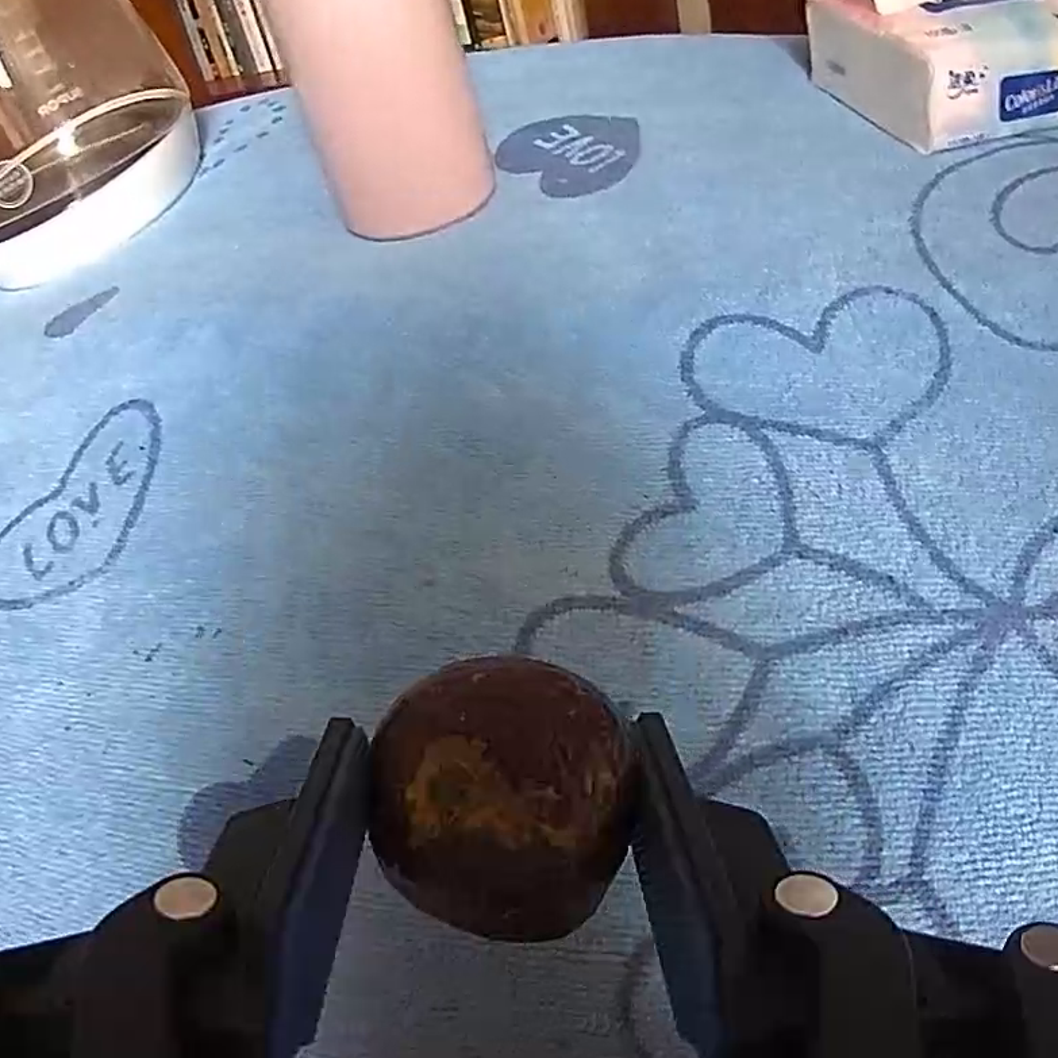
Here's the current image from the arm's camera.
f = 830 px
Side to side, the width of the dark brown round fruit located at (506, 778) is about 3 centimetres.
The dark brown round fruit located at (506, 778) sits 10 centimetres from the camera.
